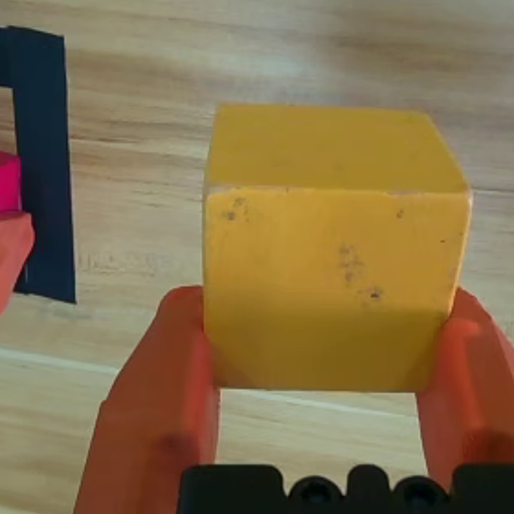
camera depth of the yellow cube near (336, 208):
0.116 meters
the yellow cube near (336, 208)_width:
0.043 meters
